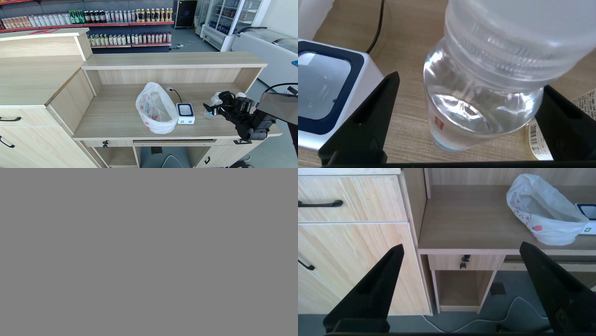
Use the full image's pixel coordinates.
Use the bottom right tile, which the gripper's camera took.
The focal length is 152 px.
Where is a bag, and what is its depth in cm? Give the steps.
Location: (545, 210)
Opposite edges: (513, 181), (574, 240)
Size in the image = sqrt((574 - 513)**2 + (240 - 181)**2) = 85 px
Actual size ~ 34.4 cm
Depth = focal length * actual size / size in the image = 152 * 34.4 / 85 = 61.5 cm
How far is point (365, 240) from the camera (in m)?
0.50
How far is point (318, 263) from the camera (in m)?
0.59
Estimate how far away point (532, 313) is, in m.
1.08
